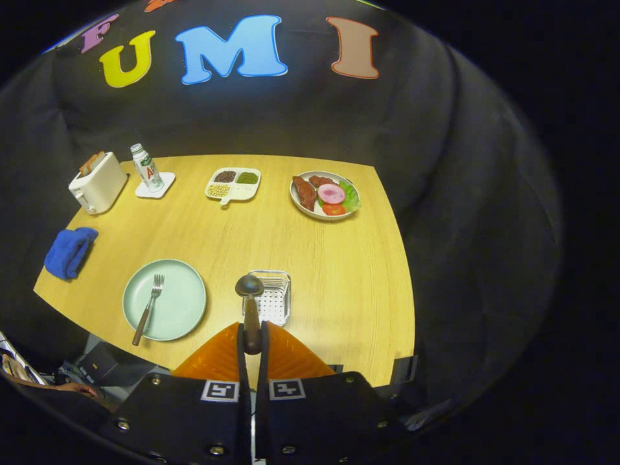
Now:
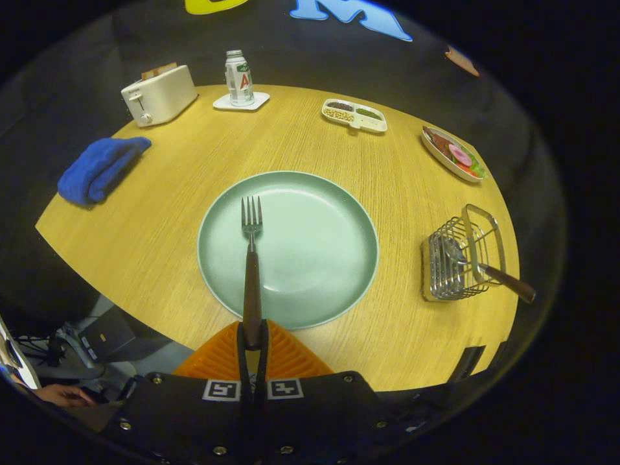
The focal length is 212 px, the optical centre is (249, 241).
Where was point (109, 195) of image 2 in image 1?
[79, 274]
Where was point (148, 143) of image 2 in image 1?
[96, 233]
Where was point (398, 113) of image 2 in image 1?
[281, 161]
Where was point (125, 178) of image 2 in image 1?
[87, 260]
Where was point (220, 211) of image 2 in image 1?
[133, 286]
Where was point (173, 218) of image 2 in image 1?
[115, 289]
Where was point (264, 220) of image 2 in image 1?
[154, 289]
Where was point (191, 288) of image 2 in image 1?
[126, 326]
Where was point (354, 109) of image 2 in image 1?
[235, 177]
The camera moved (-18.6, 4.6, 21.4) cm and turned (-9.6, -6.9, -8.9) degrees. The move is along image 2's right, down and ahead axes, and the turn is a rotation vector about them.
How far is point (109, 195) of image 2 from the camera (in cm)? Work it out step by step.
Match in image 1: (79, 274)
Lens distortion: too large to triangulate
Depth by eye ≈ 33.2 cm
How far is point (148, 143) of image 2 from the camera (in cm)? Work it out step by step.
Match in image 1: (96, 233)
Lens distortion: too large to triangulate
Depth by eye ≈ 37.8 cm
